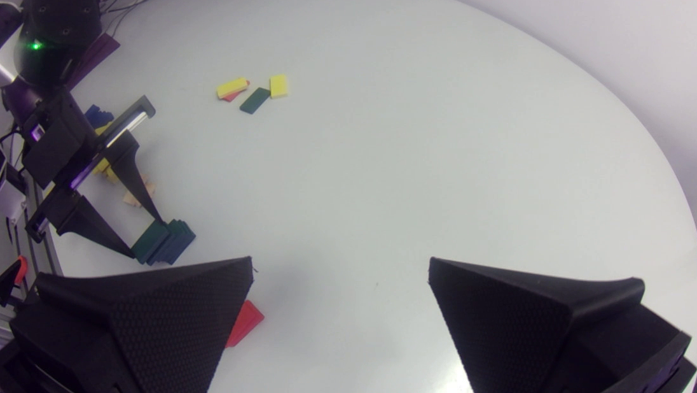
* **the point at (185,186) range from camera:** 291 millimeters
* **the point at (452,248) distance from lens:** 257 millimeters
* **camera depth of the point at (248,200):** 282 millimeters
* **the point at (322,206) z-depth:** 278 millimeters
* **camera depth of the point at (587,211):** 273 millimeters
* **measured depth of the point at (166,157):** 310 millimeters
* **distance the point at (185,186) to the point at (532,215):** 385 millimeters
